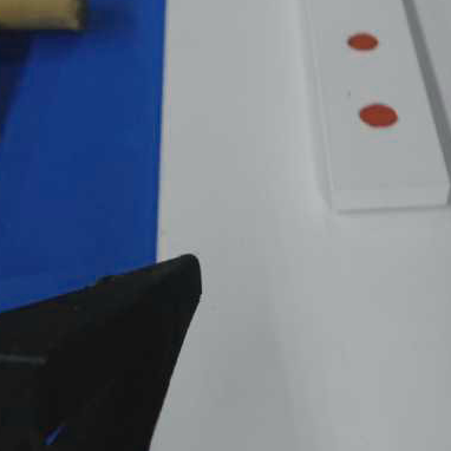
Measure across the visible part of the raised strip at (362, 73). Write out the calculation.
True size ≈ 5.6 cm
Endpoints: (318, 79), (420, 66)
Apparent size = √((420 − 318)² + (79 − 66)²) = 103 px
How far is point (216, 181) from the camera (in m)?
0.379
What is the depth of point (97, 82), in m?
0.433
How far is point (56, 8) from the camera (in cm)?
44.2
